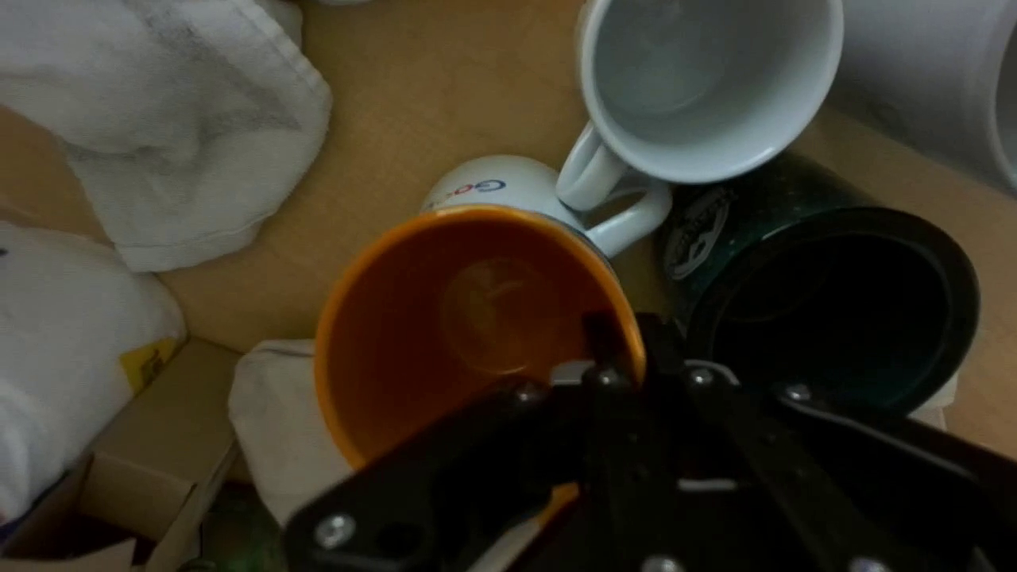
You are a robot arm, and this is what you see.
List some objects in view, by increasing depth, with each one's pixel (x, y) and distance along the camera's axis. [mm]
- white mug: [938, 78], 157 mm
- white mug: [520, 183], 233 mm
- white cloth: [183, 126], 235 mm
- cardboard box: [141, 496], 247 mm
- white mug: [685, 91], 251 mm
- white cloth: [82, 333], 255 mm
- dark green mug: [783, 271], 283 mm
- white cloth: [291, 457], 303 mm

